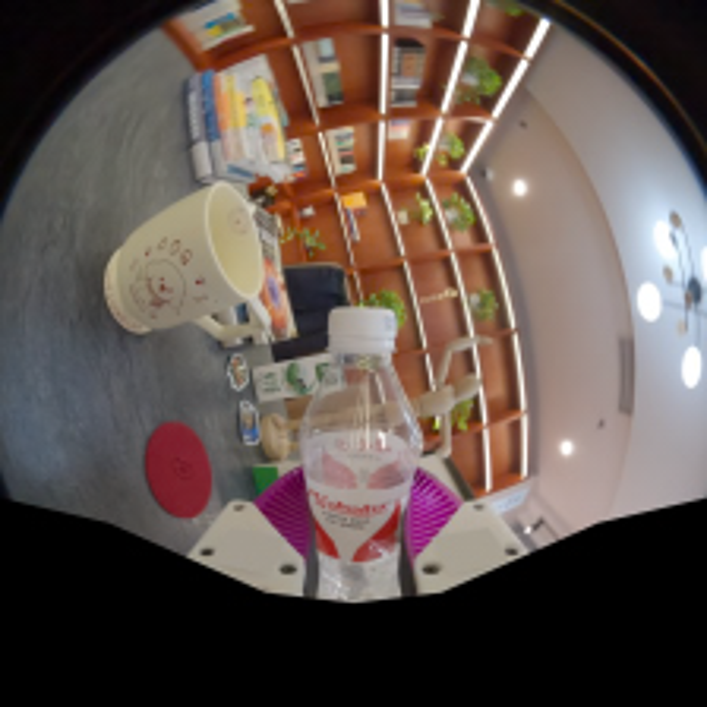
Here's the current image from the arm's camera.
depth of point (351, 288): 234.2 cm
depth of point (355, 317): 10.0 cm
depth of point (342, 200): 216.9 cm
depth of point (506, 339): 231.3 cm
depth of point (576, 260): 134.2 cm
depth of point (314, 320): 96.1 cm
